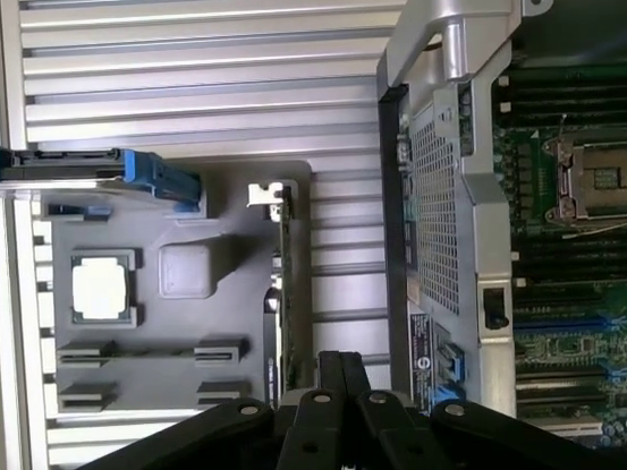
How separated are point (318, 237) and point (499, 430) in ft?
0.933

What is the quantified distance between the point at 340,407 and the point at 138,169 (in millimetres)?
156

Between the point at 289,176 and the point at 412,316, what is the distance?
0.152m

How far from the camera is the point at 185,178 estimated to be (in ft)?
0.988

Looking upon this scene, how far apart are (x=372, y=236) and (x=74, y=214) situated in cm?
23.5

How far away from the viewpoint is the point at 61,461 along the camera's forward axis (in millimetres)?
383

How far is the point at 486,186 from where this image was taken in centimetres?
21.5

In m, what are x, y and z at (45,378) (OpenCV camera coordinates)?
(-0.229, 0.123, 0.379)

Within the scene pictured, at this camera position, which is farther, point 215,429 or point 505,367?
point 505,367

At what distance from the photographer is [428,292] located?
0.299m

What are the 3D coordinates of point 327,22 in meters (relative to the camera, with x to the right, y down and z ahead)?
(0.011, -0.178, 0.370)

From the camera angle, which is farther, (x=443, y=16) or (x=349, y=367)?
(x=443, y=16)

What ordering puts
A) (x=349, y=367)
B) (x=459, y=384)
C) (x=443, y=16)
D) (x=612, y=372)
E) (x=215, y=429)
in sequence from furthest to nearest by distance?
(x=612, y=372) → (x=459, y=384) → (x=443, y=16) → (x=349, y=367) → (x=215, y=429)

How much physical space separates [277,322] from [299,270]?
0.266 ft

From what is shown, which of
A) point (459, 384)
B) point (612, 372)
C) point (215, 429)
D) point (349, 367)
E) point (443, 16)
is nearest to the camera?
point (215, 429)

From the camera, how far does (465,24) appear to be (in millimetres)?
208

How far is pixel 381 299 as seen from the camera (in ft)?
1.248

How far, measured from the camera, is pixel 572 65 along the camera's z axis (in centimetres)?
35.1

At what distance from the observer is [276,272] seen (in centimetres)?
30.4

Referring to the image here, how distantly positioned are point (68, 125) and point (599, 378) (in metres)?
0.487

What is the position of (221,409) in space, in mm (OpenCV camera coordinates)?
(-22, 42, 107)

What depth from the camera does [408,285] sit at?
354 millimetres

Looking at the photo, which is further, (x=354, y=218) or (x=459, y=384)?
(x=354, y=218)
